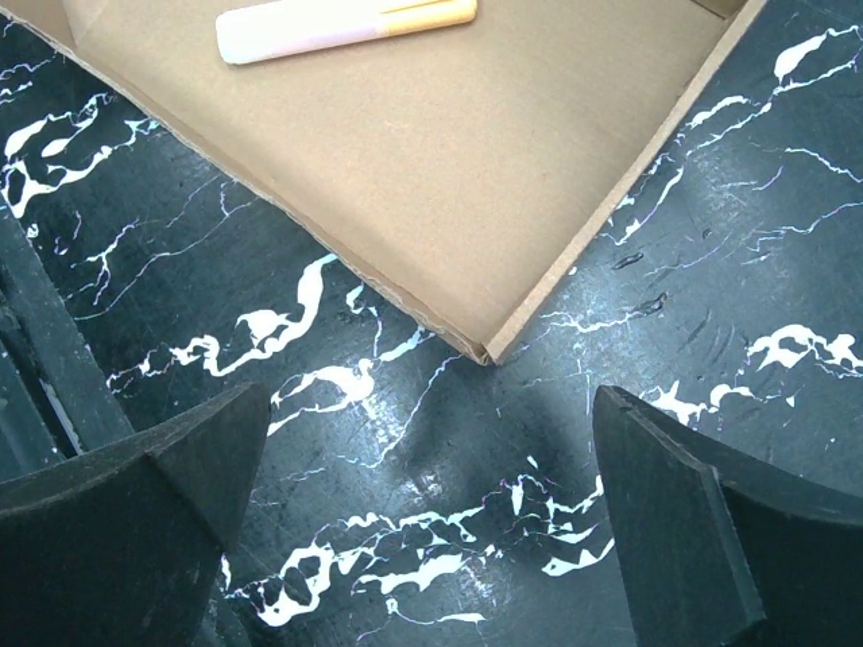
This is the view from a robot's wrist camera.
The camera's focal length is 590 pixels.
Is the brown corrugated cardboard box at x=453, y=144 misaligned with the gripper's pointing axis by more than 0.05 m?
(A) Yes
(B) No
B
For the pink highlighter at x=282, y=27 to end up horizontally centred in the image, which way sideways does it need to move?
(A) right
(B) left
A
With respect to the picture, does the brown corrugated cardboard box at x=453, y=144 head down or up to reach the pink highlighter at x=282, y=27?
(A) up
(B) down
A
